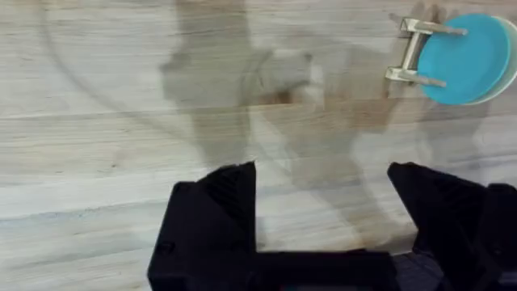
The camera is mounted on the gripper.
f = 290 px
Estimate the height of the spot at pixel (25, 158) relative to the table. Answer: 0 millimetres
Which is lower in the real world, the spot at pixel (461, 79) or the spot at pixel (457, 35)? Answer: The spot at pixel (457, 35)
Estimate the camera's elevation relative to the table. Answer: 391 millimetres
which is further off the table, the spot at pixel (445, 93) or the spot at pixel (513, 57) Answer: The spot at pixel (513, 57)
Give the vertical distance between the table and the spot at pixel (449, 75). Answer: 65 millimetres
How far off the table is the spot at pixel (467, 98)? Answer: 99 millimetres
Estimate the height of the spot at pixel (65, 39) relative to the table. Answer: 0 millimetres
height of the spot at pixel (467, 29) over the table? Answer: 63 millimetres
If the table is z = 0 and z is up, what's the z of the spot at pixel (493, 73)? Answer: 114 millimetres
